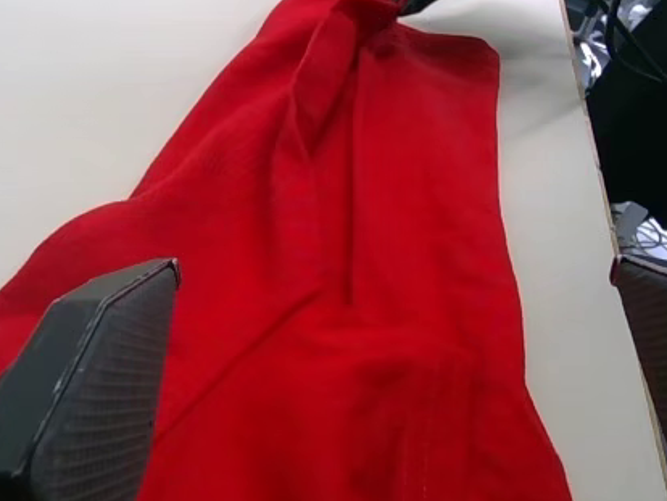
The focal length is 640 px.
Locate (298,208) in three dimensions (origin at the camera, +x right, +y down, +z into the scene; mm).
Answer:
(-13, -16, 235)

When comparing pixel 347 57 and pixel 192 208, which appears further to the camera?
pixel 347 57

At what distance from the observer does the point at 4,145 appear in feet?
0.818

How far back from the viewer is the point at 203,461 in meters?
0.158

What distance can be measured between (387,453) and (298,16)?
26.6 cm

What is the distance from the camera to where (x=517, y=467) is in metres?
0.179

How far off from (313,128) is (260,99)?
30mm

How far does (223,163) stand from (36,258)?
3.05 inches

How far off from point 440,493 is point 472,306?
7.6 centimetres

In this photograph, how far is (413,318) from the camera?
0.214m

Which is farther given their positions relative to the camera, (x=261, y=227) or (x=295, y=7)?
(x=295, y=7)

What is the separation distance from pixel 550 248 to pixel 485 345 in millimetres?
84

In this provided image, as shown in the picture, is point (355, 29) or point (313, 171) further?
point (355, 29)

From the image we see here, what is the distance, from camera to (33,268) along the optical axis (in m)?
0.188

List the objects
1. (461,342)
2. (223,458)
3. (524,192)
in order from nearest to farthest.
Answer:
1. (223,458)
2. (461,342)
3. (524,192)

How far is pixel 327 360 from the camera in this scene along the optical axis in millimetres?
186

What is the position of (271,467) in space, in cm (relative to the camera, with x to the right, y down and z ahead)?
(-1.5, 5.3, 15.8)

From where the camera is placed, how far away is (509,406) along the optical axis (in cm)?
19.4

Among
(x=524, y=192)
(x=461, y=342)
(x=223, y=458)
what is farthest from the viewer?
(x=524, y=192)

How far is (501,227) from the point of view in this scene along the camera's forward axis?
26.7 cm

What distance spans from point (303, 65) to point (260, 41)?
47 millimetres

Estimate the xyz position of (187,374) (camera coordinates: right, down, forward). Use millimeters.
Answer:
(-40, 34, 177)

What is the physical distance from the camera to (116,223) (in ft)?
0.675
